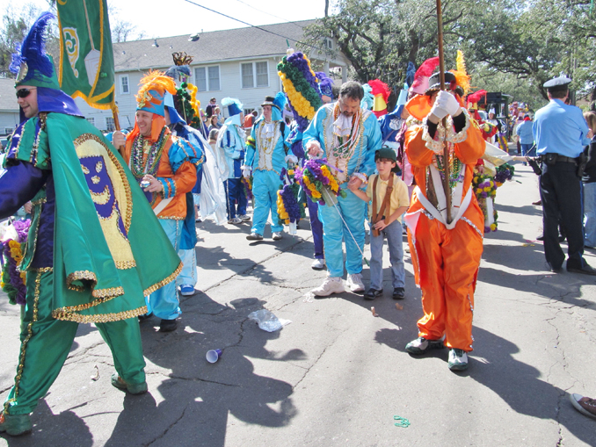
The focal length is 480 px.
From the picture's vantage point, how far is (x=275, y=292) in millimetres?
5498

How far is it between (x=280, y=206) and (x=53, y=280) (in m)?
4.89

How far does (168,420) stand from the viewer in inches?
119

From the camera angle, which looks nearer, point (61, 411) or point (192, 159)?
point (61, 411)

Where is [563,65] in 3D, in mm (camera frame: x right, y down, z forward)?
(17209, -10289, 31812)

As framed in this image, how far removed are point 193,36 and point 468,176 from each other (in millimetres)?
31387

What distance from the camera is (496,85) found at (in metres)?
68.8

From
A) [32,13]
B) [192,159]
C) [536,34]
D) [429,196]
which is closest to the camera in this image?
[429,196]

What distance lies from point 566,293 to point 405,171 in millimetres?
2480

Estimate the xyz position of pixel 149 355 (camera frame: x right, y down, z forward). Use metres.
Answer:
(-1.23, 1.09, 3.96)

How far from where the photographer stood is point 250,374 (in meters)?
3.60

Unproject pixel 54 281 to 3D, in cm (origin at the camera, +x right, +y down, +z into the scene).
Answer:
(-137, 33, 268)

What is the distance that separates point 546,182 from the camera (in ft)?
20.2

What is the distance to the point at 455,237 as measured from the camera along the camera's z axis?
357 centimetres

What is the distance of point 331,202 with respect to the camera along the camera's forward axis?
5070 mm

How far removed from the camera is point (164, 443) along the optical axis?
2792mm

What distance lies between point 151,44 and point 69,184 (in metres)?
34.9

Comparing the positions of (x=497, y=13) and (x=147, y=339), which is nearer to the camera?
(x=147, y=339)

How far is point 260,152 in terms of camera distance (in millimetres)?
8116

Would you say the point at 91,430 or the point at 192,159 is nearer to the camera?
the point at 91,430

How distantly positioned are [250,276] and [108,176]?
10.9ft

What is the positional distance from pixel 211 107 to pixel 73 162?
41.6 feet

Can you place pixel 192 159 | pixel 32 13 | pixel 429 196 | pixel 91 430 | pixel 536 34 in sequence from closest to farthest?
pixel 91 430 → pixel 429 196 → pixel 192 159 → pixel 536 34 → pixel 32 13
